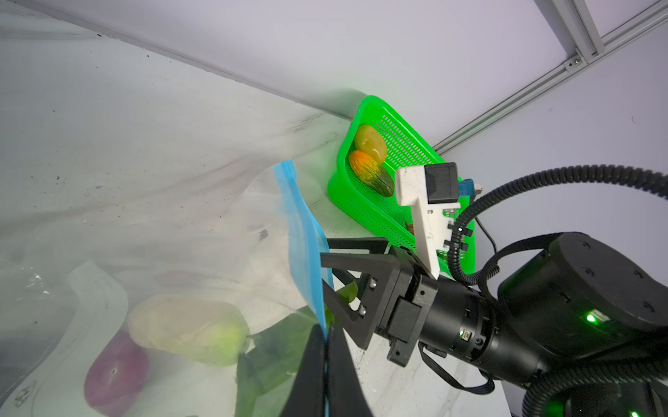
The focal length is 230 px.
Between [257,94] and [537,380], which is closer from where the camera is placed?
[537,380]

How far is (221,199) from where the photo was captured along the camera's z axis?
1.165 feet

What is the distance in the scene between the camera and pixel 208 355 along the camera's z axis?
0.28m

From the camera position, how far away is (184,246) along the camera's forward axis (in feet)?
1.01

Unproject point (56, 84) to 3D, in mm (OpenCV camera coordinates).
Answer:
(-340, -142, 293)

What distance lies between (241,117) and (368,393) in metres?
0.48

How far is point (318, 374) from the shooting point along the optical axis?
0.225 feet

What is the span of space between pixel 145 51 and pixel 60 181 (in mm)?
226

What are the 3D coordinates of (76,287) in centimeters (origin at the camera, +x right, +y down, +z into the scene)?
(-26.2, 8.1, 24.5)

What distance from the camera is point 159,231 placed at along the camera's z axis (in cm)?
30.0

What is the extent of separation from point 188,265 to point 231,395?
15.7 cm

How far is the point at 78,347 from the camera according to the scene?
0.23 metres

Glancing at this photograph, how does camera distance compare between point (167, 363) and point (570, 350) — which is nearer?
point (570, 350)

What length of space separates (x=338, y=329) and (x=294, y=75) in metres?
0.50

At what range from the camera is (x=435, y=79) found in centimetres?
55.0

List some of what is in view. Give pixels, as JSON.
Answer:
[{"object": "blue zipper", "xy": [303, 235]}]

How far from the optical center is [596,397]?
5.99 inches

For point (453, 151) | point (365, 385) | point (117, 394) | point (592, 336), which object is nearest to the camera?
point (592, 336)
